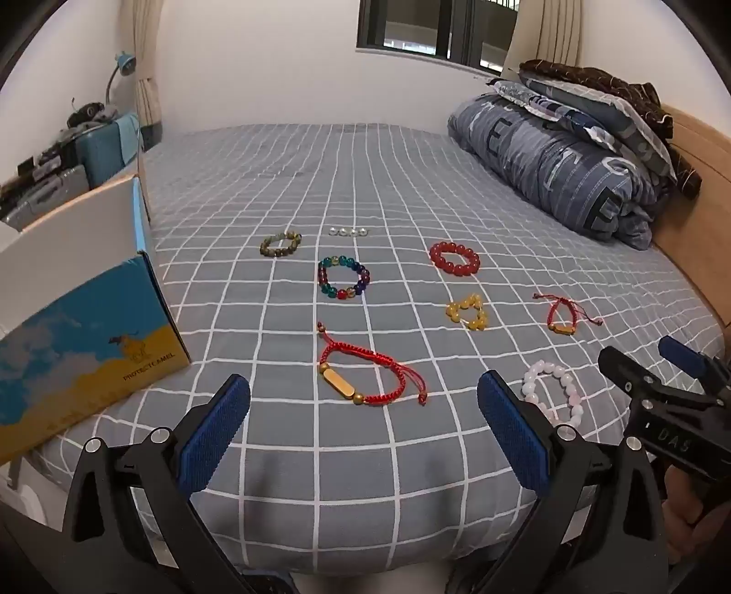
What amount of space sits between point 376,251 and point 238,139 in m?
0.960

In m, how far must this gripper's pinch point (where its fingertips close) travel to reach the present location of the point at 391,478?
0.082

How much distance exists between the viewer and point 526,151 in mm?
651

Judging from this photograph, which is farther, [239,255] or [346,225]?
[346,225]

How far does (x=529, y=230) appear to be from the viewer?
0.495m

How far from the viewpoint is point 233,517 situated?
0.121 meters

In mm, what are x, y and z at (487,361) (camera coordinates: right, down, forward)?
(115, 57, 239)

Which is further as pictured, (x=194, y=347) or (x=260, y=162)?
(x=260, y=162)

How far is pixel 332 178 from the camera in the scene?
0.645 meters

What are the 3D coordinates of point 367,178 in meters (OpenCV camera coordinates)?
(0.011, -0.312, 0.677)

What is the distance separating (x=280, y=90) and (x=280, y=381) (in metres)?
1.279

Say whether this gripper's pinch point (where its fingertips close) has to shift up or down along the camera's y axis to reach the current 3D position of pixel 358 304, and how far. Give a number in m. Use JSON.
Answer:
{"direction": "up", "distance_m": 0.030}

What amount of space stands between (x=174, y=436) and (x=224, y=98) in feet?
4.664

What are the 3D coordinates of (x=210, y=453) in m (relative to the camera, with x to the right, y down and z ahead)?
(-0.049, 0.049, 0.070)

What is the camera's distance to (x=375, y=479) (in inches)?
5.93

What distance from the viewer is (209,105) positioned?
3.055 feet

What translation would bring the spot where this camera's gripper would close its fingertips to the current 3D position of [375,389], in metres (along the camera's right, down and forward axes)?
(0.010, 0.033, 0.076)

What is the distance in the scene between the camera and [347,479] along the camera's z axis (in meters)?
0.149

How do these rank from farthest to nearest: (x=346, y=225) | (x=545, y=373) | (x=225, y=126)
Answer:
(x=225, y=126) > (x=346, y=225) > (x=545, y=373)

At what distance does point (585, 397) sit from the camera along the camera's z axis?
7.76 inches

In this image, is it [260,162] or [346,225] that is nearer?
[346,225]

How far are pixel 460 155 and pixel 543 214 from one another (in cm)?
47.5

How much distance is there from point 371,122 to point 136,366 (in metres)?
1.285

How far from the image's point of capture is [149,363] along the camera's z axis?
0.577ft

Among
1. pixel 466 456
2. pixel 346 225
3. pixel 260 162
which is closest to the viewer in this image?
pixel 466 456

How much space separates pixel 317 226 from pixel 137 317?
30.4 centimetres

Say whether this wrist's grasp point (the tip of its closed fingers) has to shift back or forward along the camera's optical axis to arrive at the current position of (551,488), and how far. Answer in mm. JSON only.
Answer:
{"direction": "back", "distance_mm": 85}
